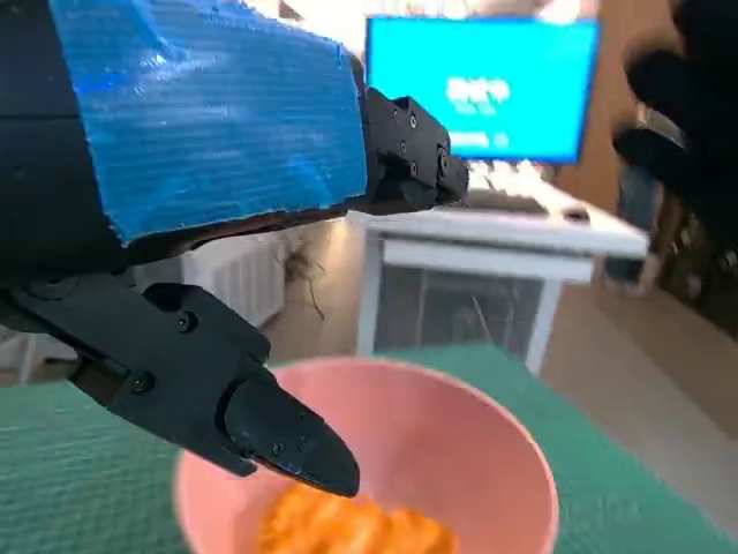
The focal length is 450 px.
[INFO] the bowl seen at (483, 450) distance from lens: 10.9 inches
